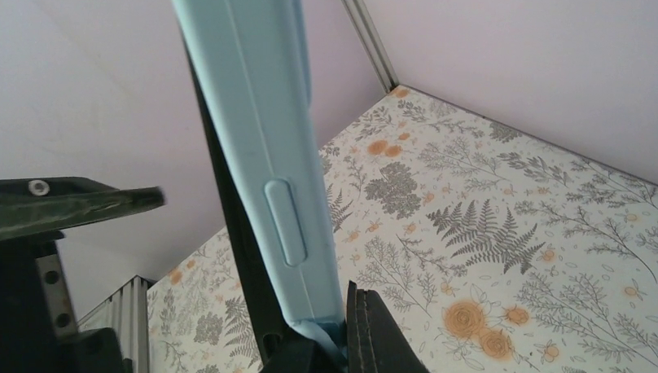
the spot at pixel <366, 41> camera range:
750 mm.
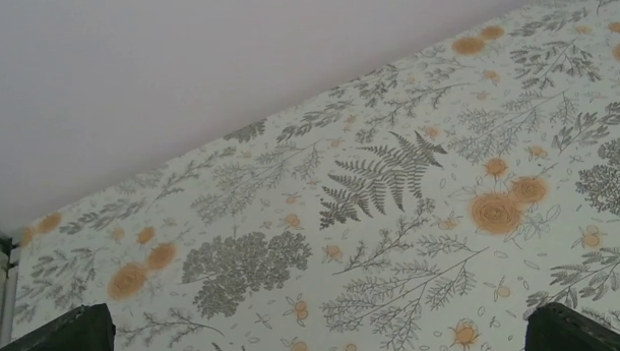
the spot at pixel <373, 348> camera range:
349 mm.
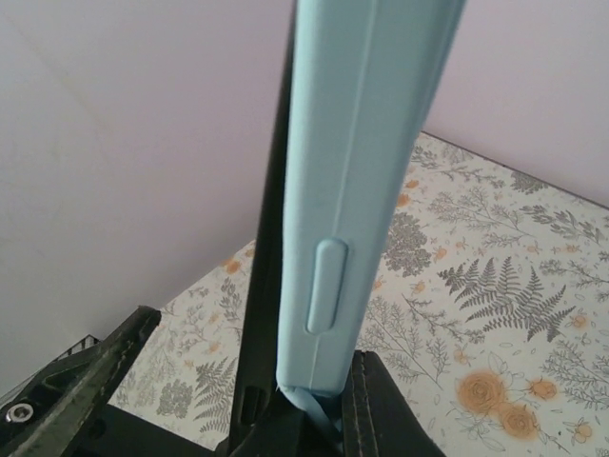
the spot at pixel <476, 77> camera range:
537 mm.
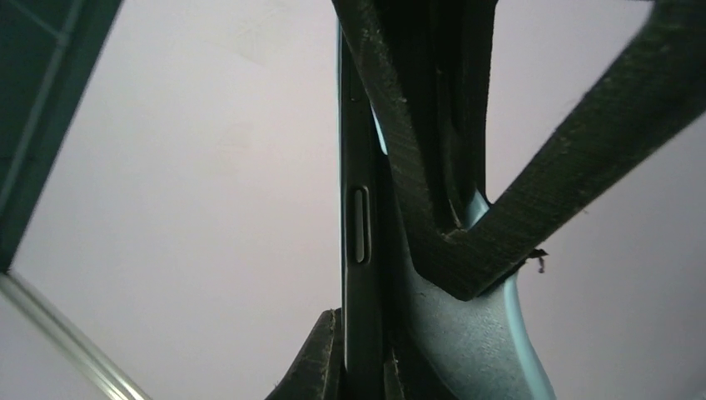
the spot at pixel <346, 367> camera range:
71 mm.
